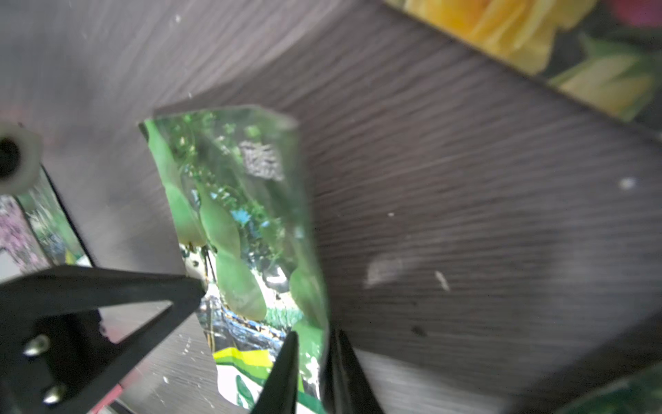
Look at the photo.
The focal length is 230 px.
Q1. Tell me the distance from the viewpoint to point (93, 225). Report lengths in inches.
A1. Roughly 8.1 inches from the viewpoint.

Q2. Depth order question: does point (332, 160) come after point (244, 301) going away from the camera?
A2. No

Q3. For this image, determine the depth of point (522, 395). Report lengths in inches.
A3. 2.7 inches.

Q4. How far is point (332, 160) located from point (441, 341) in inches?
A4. Just about 2.6 inches.

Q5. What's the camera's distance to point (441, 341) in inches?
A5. Roughly 3.0 inches.

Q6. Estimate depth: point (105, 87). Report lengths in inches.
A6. 4.8 inches or so.

